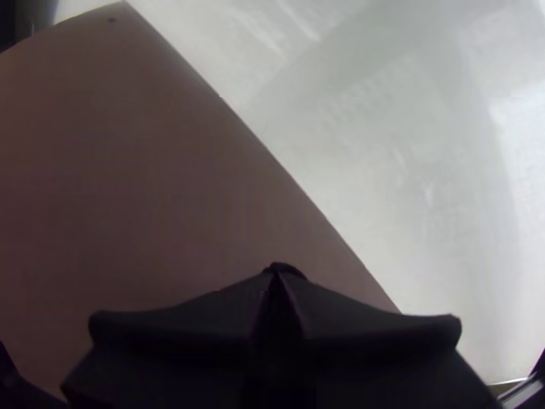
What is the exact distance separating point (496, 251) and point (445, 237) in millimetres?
114

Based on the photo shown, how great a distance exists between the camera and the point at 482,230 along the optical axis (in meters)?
0.302

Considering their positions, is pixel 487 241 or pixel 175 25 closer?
pixel 175 25

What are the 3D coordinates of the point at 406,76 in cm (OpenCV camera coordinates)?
(13.9, -13.3, 22.2)

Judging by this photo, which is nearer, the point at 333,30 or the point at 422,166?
the point at 333,30

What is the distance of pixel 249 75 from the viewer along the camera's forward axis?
27.9cm

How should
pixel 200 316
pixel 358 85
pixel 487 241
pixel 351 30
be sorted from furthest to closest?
pixel 487 241
pixel 358 85
pixel 351 30
pixel 200 316

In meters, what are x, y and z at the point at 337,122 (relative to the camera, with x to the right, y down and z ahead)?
(0.076, -0.096, 0.287)

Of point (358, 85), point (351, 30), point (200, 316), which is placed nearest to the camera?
point (200, 316)

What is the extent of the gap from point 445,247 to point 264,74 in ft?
1.206

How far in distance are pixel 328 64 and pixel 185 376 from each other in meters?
0.283

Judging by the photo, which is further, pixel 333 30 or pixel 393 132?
pixel 393 132

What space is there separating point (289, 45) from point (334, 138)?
12.2 centimetres

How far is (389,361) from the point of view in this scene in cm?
3.7

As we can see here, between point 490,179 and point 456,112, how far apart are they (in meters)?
0.110

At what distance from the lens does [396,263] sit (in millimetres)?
411

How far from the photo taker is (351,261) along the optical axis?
250 millimetres

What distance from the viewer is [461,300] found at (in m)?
0.413

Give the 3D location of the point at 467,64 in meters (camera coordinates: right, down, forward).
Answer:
(0.198, -0.144, 0.182)

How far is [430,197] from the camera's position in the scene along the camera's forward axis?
30.7 centimetres

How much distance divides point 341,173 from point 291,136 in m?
0.082

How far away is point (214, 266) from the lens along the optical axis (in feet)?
0.499

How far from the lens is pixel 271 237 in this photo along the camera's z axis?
190 mm
